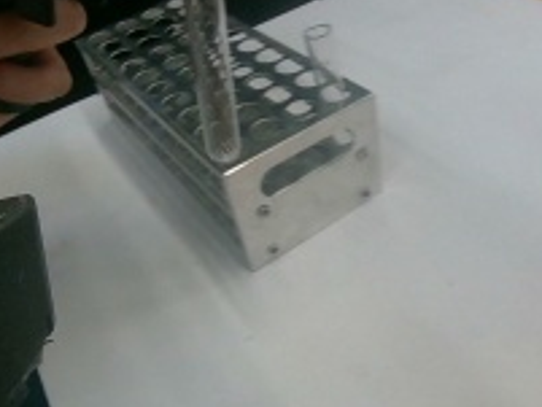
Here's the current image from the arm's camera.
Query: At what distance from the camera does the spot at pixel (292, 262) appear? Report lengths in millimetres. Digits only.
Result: 347
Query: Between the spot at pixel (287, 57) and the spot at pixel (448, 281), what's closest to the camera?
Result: spot at pixel (448, 281)
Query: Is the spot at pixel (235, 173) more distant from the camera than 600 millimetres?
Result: No
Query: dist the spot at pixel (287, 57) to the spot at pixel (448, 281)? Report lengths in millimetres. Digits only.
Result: 173
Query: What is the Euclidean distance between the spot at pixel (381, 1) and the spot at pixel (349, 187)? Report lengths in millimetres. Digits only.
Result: 300
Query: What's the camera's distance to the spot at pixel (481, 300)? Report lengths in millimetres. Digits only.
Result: 299
